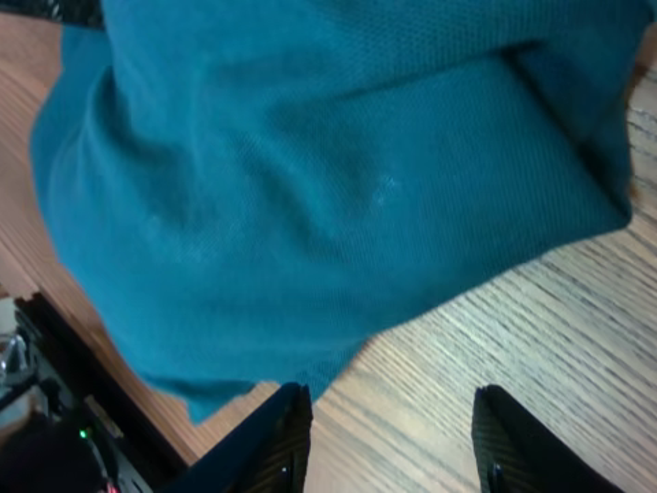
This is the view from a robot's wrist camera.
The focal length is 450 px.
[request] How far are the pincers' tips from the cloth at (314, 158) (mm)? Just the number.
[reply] 62
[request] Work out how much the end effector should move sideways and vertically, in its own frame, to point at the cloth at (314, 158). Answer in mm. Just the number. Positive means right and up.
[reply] -19, 44
